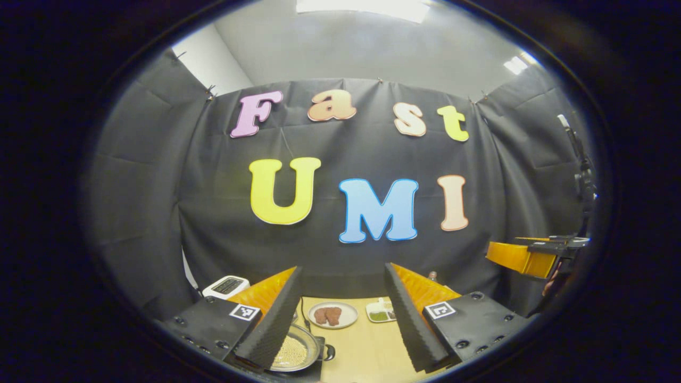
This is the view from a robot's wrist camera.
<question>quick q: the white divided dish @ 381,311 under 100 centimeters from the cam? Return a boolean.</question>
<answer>true</answer>
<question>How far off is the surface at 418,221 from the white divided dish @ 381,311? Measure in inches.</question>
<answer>21.3 inches</answer>
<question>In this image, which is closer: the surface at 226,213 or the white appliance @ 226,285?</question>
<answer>the white appliance @ 226,285</answer>
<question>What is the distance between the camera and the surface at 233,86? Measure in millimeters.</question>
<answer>1620 millimeters</answer>
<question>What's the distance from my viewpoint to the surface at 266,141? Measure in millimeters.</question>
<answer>823 millimeters</answer>
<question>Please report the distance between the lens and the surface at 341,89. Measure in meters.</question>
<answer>0.873 meters</answer>
